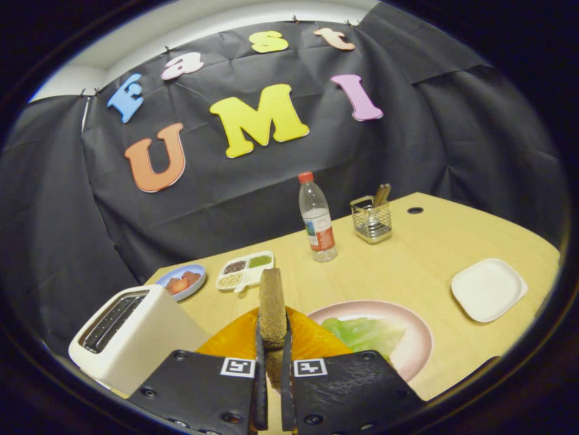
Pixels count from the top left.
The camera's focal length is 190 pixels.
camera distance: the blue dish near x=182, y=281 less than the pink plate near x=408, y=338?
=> No
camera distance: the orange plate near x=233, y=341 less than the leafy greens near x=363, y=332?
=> Yes
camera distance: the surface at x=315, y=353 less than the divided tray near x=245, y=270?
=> Yes
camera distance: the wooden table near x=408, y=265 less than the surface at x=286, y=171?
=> Yes
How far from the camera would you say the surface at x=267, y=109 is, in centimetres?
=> About 69.8 cm
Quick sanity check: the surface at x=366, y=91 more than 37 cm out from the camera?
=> Yes
